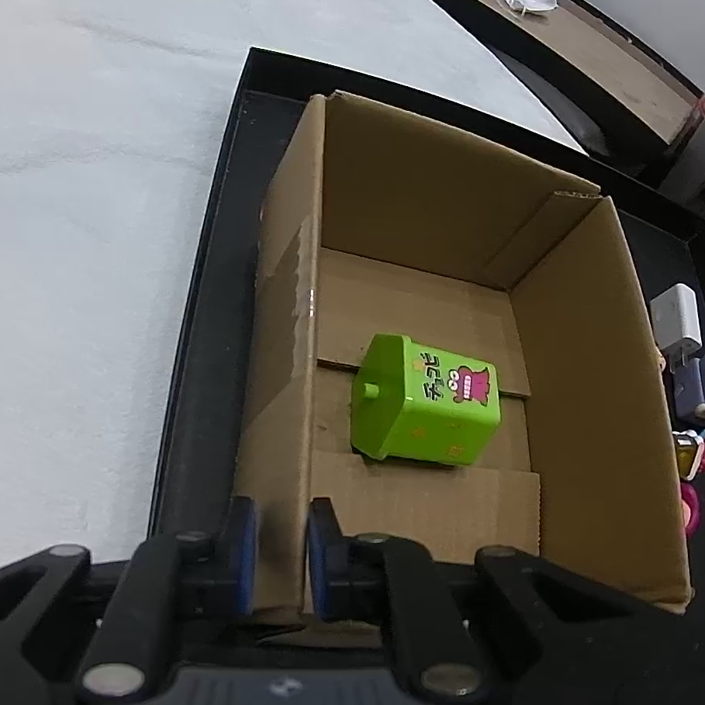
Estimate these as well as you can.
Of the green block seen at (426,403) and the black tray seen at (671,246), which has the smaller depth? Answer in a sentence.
Of the green block seen at (426,403) and the black tray seen at (671,246), the camera is closer to the green block.
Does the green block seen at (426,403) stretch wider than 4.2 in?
No
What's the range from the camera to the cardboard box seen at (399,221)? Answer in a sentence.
Seen from the camera, the cardboard box seen at (399,221) lies at a depth of 26.0 cm.
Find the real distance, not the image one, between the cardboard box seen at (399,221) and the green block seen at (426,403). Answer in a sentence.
The cardboard box seen at (399,221) and the green block seen at (426,403) are 9.6 cm apart.
